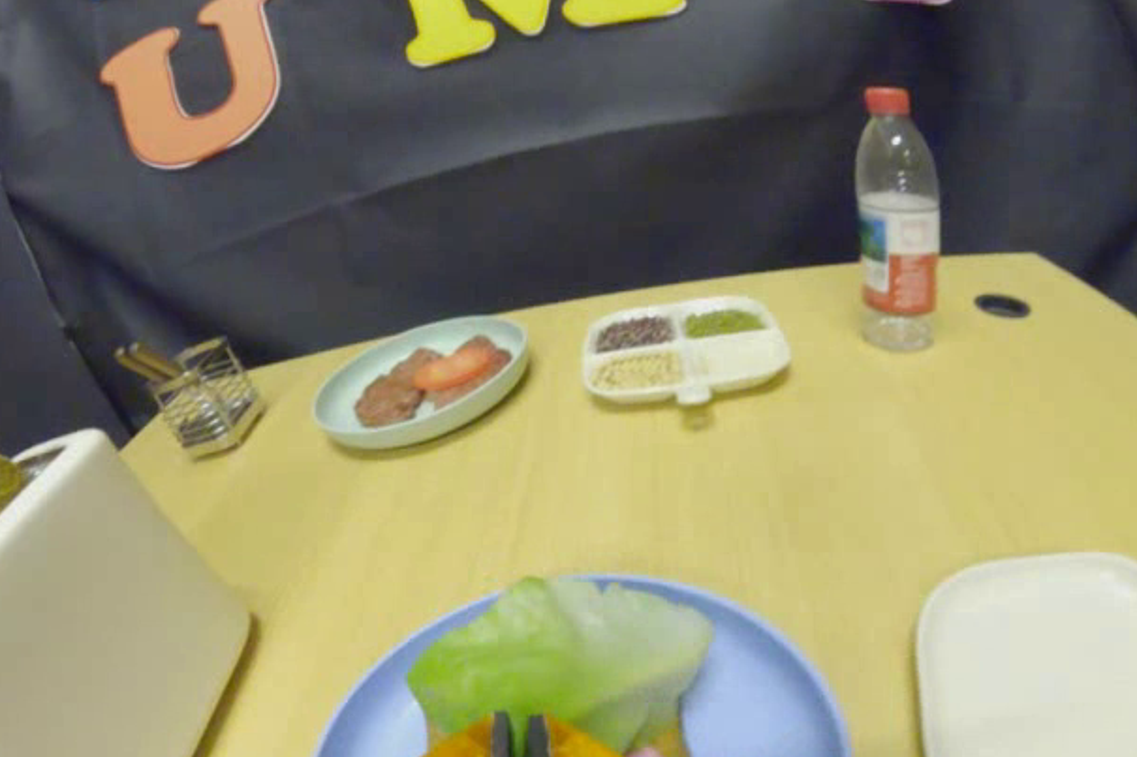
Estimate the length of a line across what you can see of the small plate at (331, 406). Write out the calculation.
Physical size ≈ 21.1 cm
Edges: (319, 425), (527, 342)
Size in pixels = sqrt((527 - 319)^2 + (425 - 342)^2) = 224 px
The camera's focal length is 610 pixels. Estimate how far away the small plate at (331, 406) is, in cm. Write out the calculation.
Depth = focal length * physical size / size in pixels = 610 * 21.1 / 224 = 57.5 cm
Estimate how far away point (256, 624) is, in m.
0.332
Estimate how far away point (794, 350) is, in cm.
47.1
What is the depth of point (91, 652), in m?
0.200
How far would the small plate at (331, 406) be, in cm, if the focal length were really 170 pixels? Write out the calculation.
Depth = focal length * physical size / size in pixels = 170 * 21.1 / 224 = 16.0 cm
